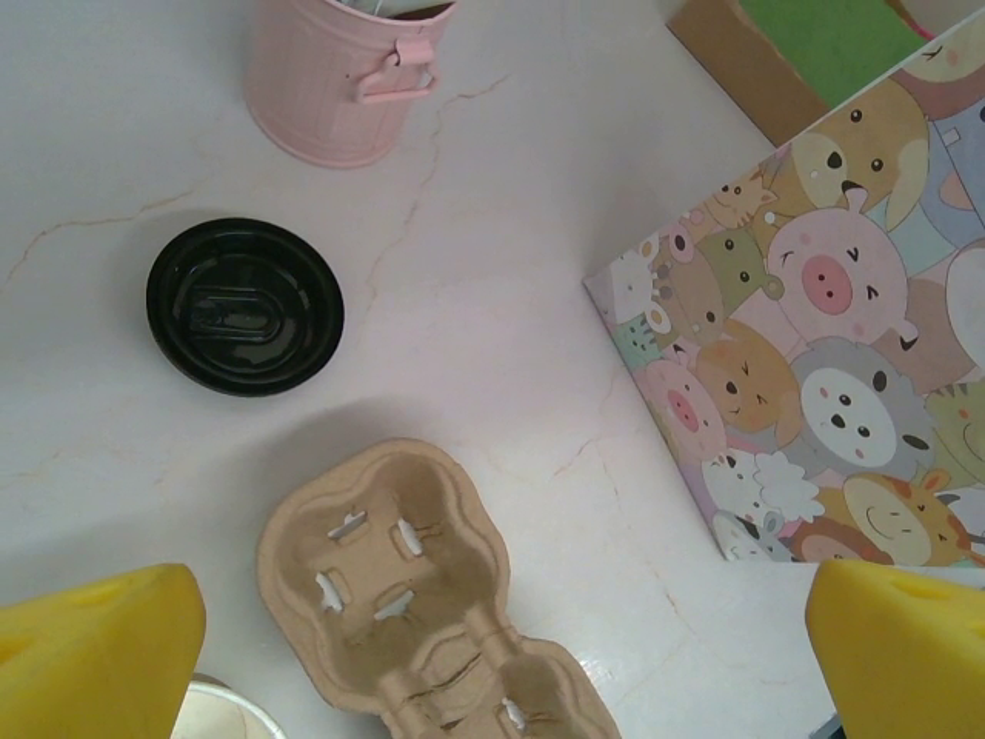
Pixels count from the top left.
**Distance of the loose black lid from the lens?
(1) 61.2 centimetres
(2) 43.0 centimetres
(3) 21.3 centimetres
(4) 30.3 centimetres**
4

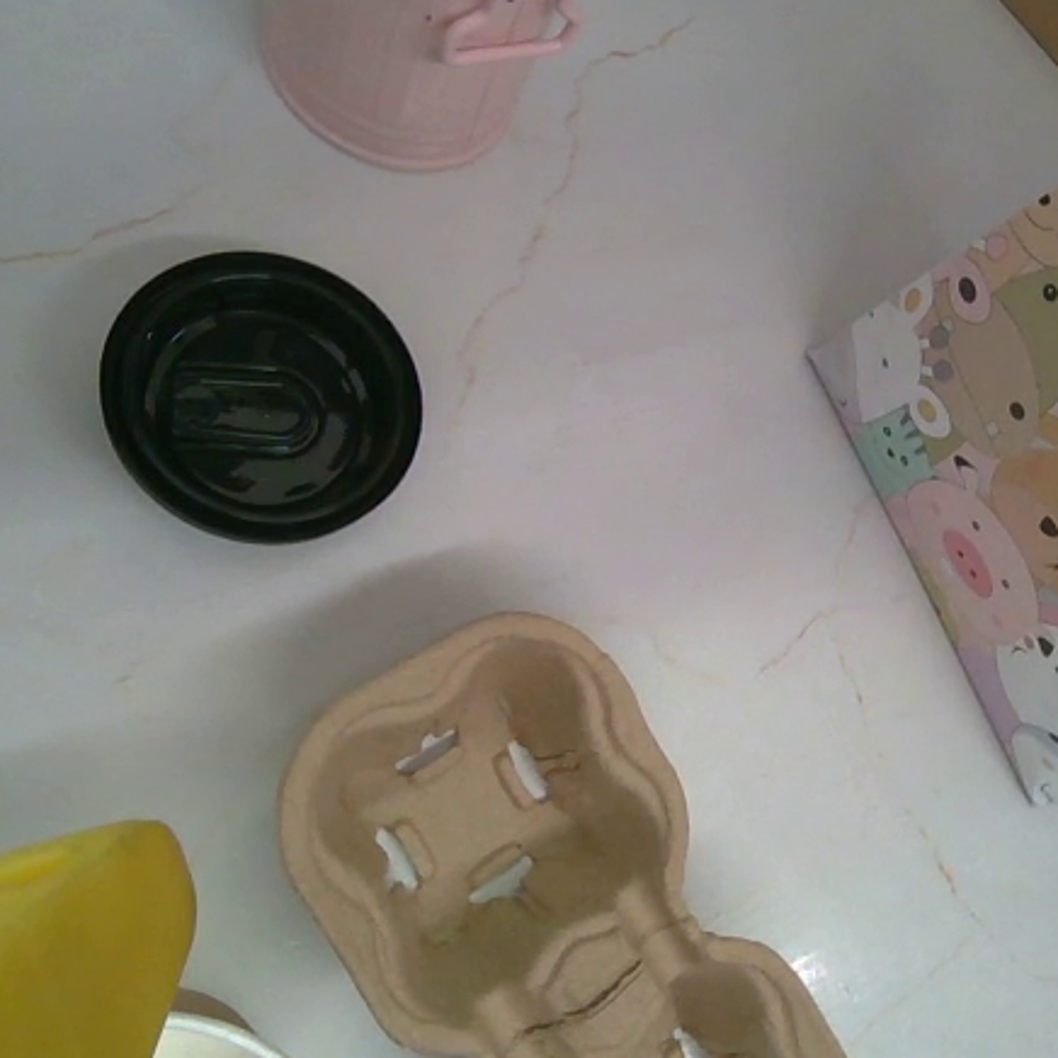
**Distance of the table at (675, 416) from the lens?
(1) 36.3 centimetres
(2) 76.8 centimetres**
1

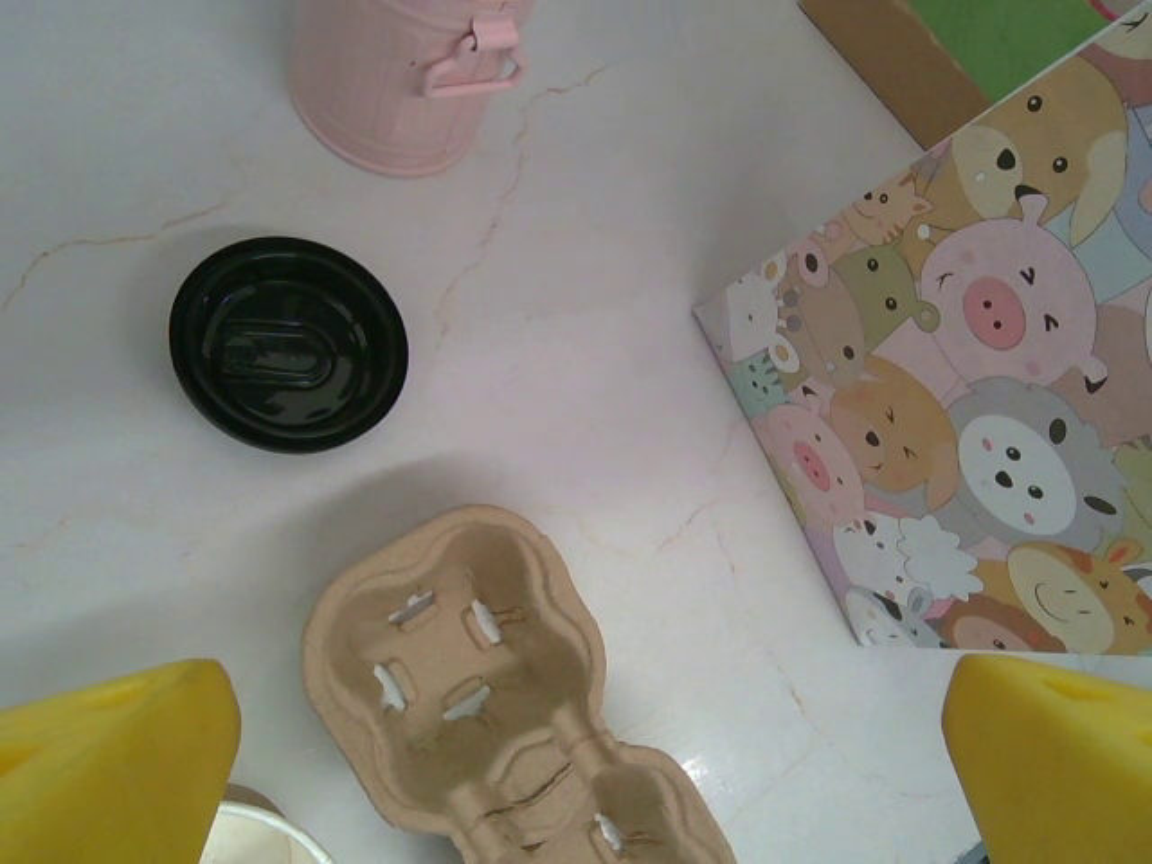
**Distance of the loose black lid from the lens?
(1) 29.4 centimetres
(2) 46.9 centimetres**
1

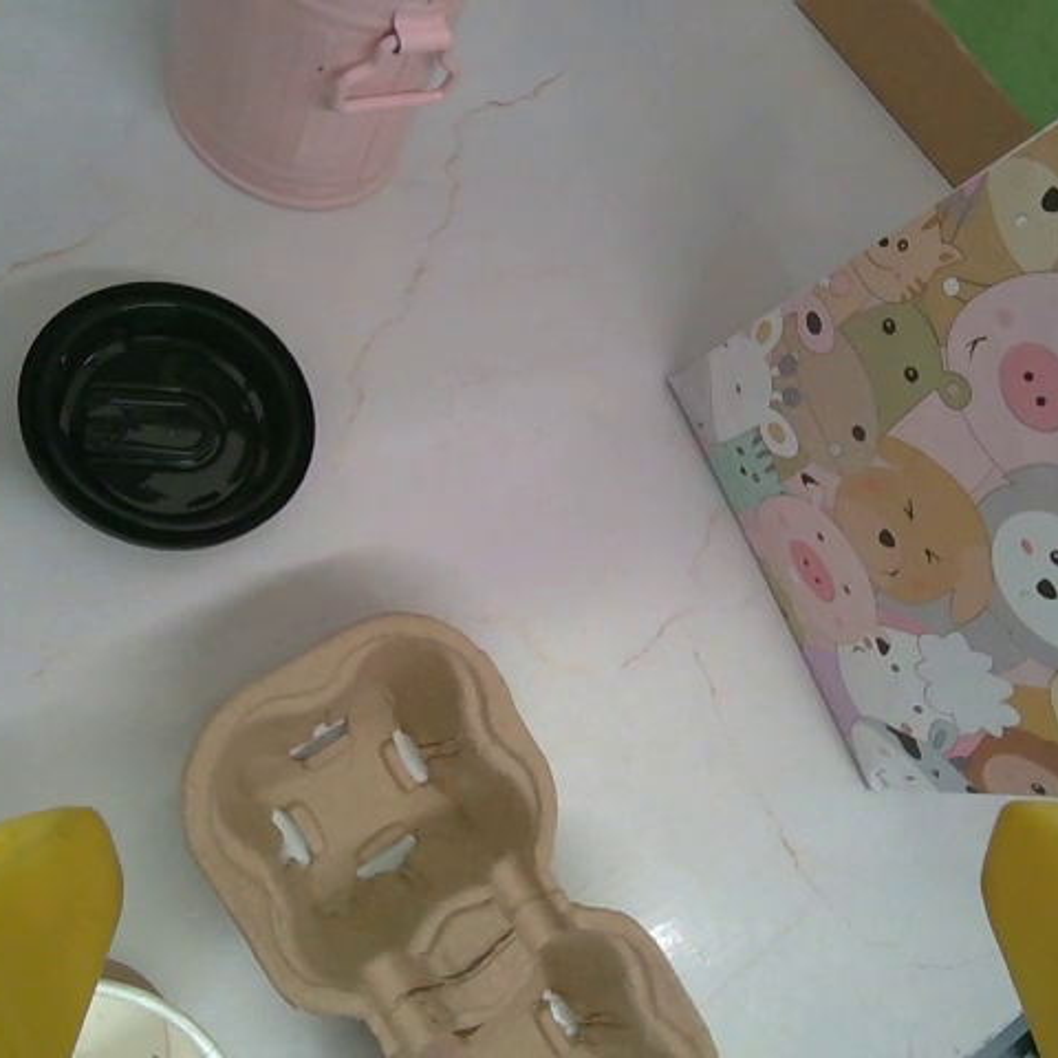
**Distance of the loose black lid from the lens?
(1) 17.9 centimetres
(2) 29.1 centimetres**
2

